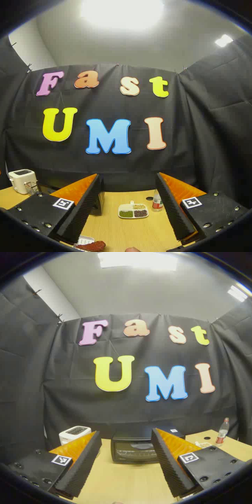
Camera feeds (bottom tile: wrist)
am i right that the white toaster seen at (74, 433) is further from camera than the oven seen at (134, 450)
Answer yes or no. Yes
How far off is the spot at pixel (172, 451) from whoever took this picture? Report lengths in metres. Approximately 0.079 metres
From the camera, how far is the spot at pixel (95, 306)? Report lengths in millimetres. Approximately 2048 millimetres
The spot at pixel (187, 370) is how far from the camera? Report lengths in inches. Approximately 36.6 inches
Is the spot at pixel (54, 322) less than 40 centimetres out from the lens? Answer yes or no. No
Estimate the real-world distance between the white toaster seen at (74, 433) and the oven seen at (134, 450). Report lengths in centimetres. Approximately 37.3 centimetres
